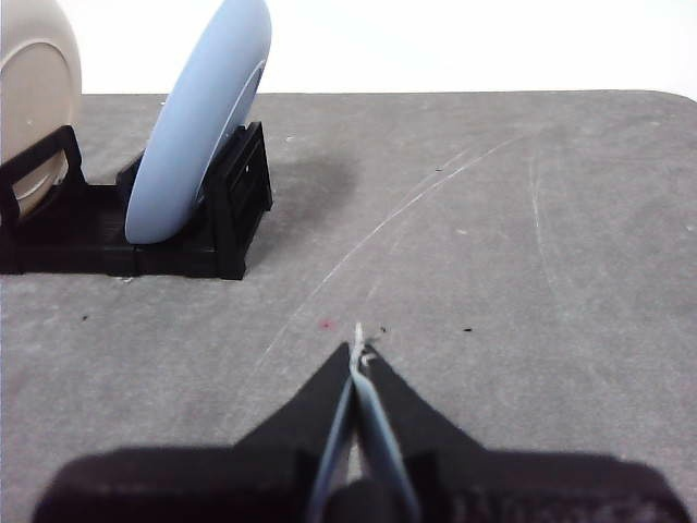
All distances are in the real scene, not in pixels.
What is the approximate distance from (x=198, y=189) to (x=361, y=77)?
1.574ft

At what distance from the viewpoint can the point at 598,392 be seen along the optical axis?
10.47 inches

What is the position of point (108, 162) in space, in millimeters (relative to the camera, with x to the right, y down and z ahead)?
(-272, -106, 540)

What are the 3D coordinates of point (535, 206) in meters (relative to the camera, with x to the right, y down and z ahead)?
(0.159, -0.048, 0.439)

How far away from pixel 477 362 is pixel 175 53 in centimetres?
64.0

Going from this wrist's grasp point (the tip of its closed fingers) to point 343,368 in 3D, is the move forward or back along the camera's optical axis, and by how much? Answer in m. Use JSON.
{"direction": "back", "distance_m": 0.023}

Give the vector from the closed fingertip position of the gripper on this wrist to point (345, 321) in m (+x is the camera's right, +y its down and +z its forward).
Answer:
(-0.007, 0.014, 0.183)

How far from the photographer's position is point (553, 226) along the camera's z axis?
410 millimetres

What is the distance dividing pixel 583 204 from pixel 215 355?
0.339 m

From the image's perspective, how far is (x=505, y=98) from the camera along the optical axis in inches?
27.73

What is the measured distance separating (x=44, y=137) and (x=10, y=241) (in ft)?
0.291

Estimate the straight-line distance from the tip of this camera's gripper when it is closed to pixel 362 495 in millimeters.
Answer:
34

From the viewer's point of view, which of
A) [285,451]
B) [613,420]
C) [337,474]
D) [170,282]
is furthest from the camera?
[170,282]

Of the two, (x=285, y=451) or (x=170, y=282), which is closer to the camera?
(x=285, y=451)

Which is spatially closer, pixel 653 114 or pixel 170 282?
pixel 170 282

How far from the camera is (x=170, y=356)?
29.3 centimetres

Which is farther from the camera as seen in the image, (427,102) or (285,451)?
(427,102)

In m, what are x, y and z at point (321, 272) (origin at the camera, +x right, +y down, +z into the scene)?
(-0.026, 0.010, 0.362)

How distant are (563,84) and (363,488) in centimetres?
73.6

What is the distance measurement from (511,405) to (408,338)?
0.072 m

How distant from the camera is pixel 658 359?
0.936 ft

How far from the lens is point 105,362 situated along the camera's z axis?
289mm

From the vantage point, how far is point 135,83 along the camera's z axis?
732 millimetres

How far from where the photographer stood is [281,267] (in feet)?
1.212

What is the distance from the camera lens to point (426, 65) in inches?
27.89

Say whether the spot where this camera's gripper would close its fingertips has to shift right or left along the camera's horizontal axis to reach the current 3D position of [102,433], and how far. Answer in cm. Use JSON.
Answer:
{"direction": "left", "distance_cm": 12.9}

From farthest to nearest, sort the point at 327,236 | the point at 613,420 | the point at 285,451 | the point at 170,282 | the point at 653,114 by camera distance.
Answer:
the point at 653,114 → the point at 327,236 → the point at 170,282 → the point at 613,420 → the point at 285,451
